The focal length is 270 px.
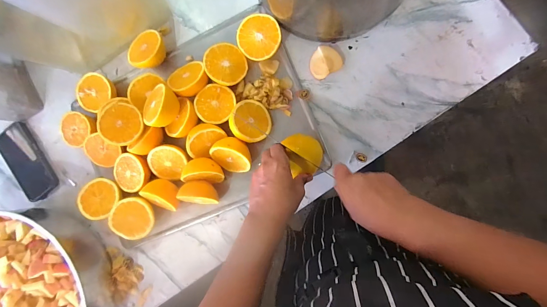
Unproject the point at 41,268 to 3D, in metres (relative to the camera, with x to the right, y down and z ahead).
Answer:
(-0.415, 0.205, 0.483)

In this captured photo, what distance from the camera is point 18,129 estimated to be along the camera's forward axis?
0.596 metres

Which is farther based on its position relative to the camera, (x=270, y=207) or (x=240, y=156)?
(x=240, y=156)

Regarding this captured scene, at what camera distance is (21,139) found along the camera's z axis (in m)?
0.596

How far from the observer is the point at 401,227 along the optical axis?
32.4cm

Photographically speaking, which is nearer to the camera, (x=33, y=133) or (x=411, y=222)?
(x=411, y=222)

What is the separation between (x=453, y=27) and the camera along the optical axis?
0.452 meters

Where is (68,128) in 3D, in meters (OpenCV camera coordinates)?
(-0.406, -0.050, 0.536)

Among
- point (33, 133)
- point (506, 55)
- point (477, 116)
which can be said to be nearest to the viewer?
point (506, 55)

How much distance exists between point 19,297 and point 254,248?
1.536 feet

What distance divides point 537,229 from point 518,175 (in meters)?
0.233

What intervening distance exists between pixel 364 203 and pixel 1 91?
0.700 meters

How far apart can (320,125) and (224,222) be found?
26.6cm

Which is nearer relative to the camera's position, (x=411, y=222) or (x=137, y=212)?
(x=411, y=222)

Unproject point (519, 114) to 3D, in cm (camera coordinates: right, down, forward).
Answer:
(97.8, -15.7, 107.7)

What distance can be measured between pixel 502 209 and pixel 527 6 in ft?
2.553

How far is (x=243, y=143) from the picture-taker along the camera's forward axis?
1.541 feet

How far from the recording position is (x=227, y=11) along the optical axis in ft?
1.787

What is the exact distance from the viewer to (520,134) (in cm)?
110.4

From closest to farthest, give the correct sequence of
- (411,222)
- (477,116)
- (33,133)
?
(411,222) < (33,133) < (477,116)

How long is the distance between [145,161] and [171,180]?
0.060 meters

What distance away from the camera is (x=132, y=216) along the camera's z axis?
1.684ft

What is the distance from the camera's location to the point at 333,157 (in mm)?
486
